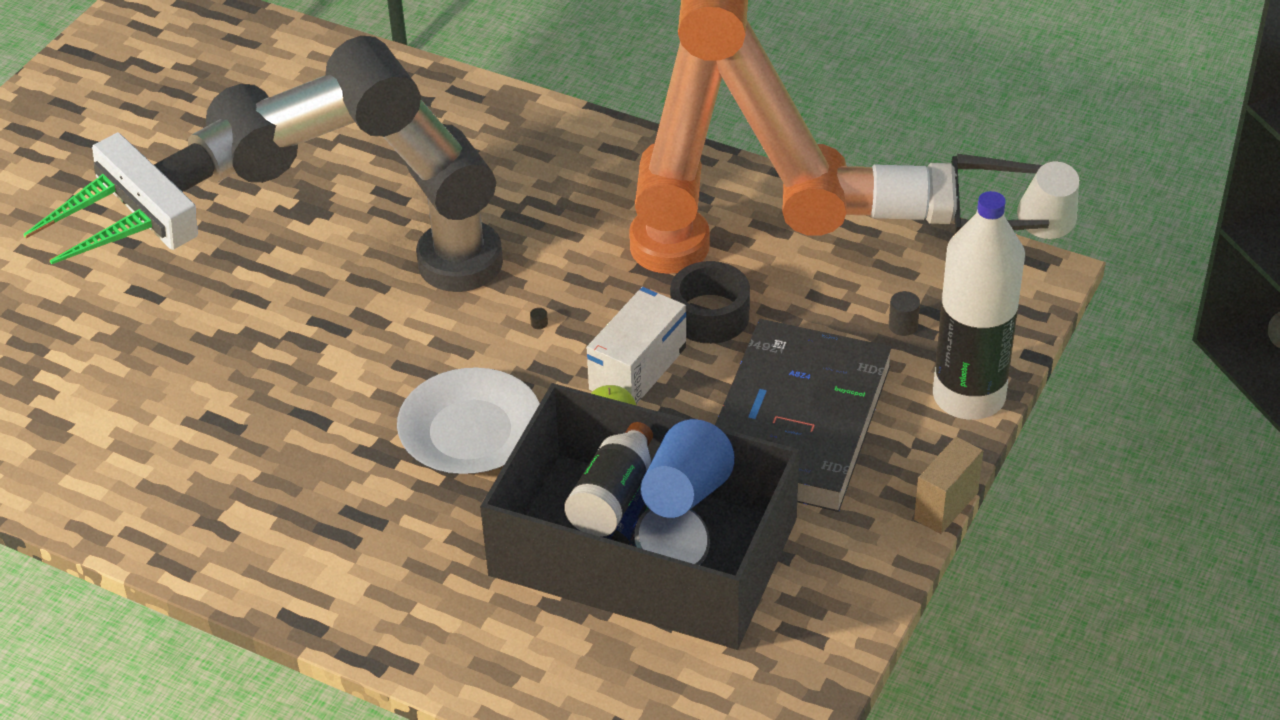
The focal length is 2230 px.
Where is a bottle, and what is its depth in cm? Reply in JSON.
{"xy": [610, 481], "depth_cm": 242.8}
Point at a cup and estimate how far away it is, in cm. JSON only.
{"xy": [687, 467], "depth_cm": 241.8}
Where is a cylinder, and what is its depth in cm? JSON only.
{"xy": [904, 313], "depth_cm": 275.1}
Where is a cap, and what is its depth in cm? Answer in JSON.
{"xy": [538, 318], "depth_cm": 279.1}
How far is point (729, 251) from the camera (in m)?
2.895
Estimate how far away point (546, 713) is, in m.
2.391
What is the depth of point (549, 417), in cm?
257.6
